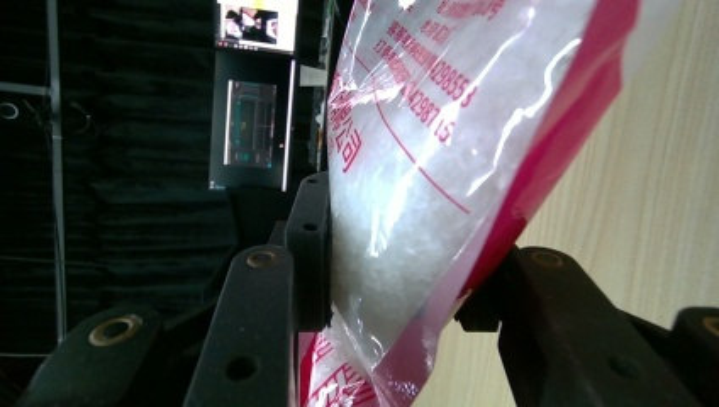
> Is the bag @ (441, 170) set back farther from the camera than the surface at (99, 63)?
No
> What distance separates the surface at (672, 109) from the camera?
17.4 cm
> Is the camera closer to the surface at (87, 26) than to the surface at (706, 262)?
No
